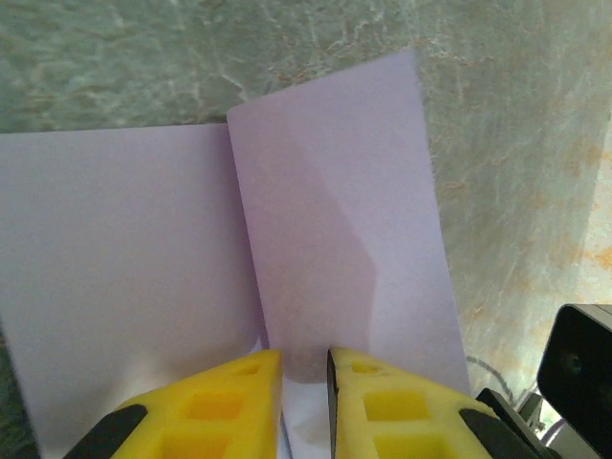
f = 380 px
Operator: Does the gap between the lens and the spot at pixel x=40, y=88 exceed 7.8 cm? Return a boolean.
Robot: false
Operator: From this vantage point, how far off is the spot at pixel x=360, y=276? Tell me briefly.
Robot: That's 8.5 cm.
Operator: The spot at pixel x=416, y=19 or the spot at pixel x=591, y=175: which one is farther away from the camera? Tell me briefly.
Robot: Looks like the spot at pixel x=591, y=175.
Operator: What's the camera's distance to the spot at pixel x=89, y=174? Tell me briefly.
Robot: Depth: 6.8 cm.
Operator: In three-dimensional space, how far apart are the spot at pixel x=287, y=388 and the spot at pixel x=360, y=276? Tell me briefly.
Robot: Roughly 3.8 cm.
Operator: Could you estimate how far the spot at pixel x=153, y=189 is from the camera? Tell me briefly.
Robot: Its depth is about 7.7 cm.
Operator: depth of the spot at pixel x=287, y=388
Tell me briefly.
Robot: Approximately 9.9 cm.
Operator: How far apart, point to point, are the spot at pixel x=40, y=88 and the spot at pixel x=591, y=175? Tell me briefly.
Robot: Around 54.7 cm.
